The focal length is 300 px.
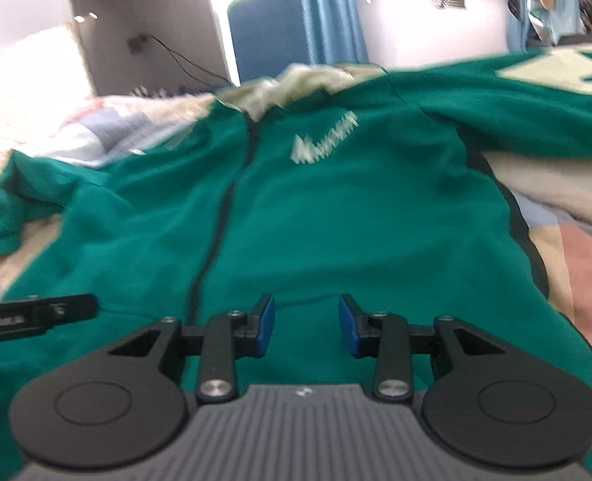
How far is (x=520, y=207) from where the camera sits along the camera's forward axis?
22.2 centimetres

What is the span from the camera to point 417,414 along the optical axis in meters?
0.051

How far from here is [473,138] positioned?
26.6 centimetres

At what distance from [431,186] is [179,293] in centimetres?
25.5

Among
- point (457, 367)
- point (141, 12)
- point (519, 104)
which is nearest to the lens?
point (457, 367)

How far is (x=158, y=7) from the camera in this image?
104.6 cm

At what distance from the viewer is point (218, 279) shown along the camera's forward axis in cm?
25.1

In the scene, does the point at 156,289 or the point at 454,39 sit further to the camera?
the point at 454,39

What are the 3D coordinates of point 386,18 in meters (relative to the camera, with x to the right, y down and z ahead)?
(0.622, -1.563, 1.643)

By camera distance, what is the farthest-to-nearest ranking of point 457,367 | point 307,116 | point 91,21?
point 91,21 → point 307,116 → point 457,367

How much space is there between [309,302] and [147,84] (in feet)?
5.156

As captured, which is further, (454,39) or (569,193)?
(454,39)

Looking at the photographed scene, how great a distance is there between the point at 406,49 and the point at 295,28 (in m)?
1.165

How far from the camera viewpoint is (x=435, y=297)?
0.643 feet

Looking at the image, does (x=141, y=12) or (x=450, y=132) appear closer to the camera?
(x=450, y=132)

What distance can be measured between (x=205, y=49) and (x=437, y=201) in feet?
4.628

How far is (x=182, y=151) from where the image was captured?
42.6 centimetres

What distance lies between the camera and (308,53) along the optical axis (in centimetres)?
112.8

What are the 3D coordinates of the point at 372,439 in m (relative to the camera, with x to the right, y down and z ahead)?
(0.013, 0.035, 0.043)

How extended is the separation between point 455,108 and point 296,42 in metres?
1.119

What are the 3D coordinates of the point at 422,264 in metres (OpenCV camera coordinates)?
(0.098, 0.019, 0.221)

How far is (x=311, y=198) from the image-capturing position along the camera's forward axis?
30.7 centimetres

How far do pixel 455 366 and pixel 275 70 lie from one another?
1393 millimetres
